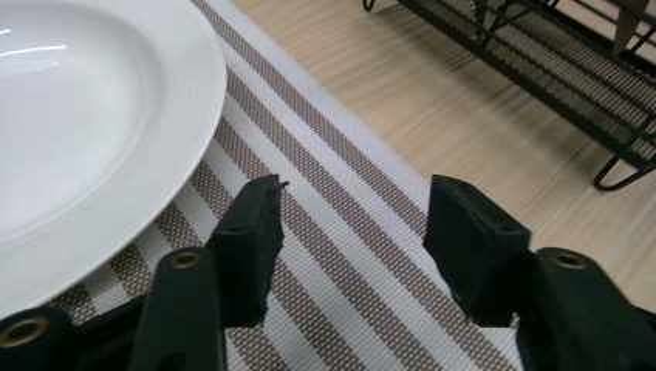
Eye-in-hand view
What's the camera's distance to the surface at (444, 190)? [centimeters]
That's 9.0 centimeters.
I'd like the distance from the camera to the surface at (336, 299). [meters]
Approximately 0.139 meters.
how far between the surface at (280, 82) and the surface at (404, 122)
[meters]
I get 0.077 meters.
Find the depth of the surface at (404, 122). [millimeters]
It's about 193 millimeters away.
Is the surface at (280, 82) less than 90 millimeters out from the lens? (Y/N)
N
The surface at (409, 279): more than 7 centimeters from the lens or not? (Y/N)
Y
